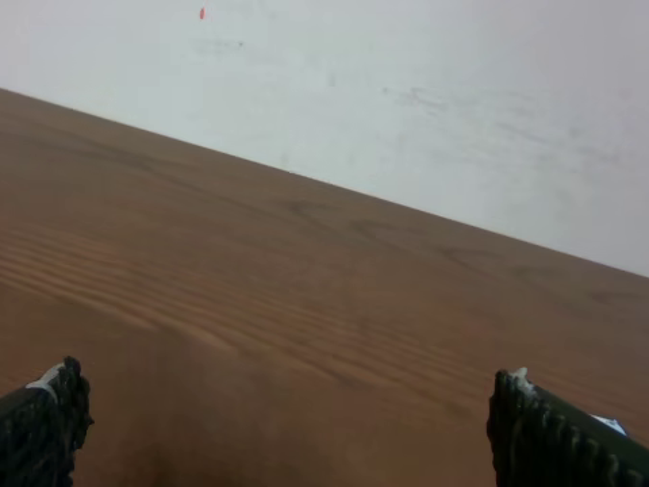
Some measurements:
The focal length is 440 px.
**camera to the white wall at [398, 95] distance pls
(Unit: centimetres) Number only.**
56.3

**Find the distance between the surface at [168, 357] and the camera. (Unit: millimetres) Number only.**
296

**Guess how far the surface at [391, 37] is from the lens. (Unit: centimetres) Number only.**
53.0

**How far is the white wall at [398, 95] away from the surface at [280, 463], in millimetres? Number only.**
455

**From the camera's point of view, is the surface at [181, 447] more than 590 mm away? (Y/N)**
N.

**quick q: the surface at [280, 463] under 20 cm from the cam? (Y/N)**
N.

